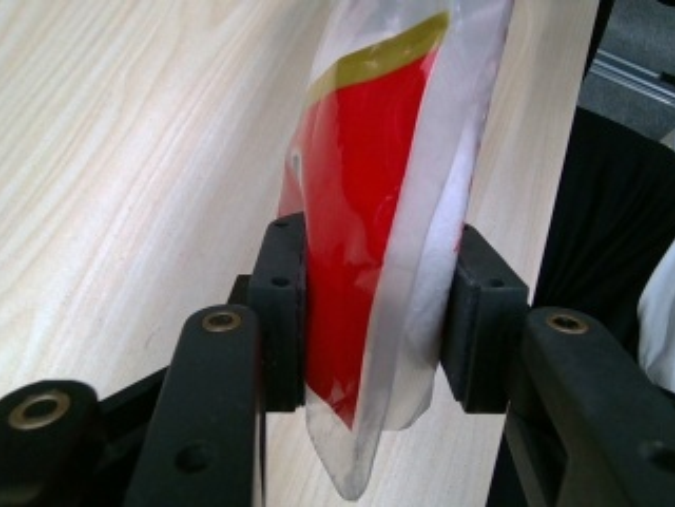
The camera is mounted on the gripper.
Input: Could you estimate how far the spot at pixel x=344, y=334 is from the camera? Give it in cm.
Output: It's roughly 8.5 centimeters from the lens.
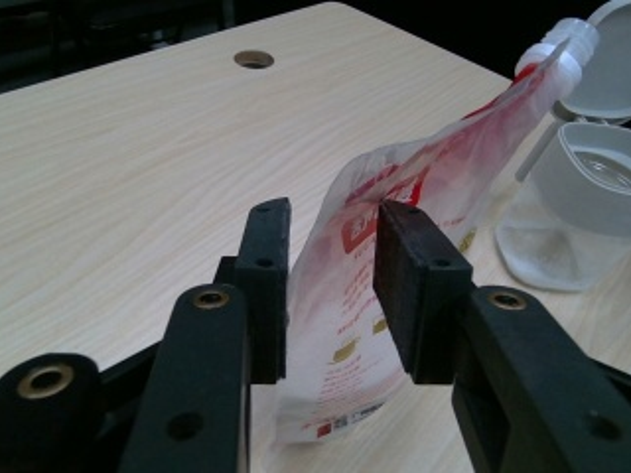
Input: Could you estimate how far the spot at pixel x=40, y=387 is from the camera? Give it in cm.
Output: It's roughly 5.8 centimeters from the lens.
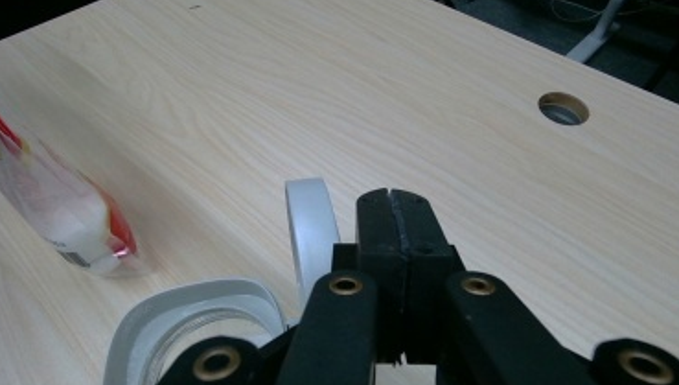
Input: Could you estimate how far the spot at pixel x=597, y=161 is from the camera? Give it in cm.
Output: It's roughly 35.2 centimeters from the lens.
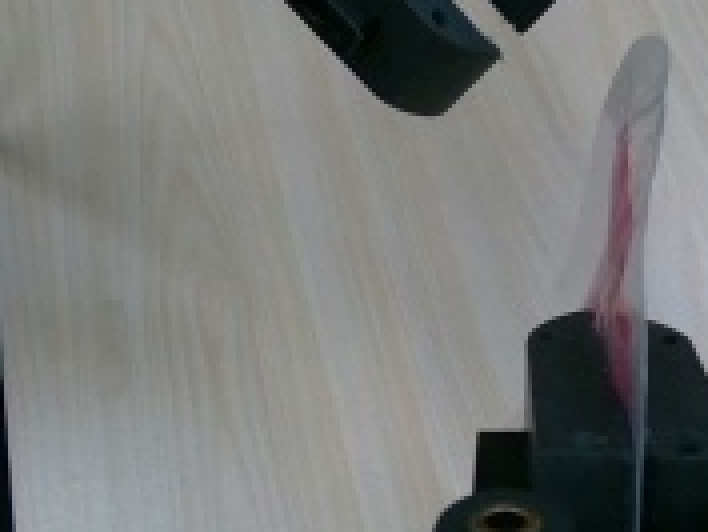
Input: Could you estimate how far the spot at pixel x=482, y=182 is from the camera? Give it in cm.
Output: It's roughly 35.1 centimeters from the lens.
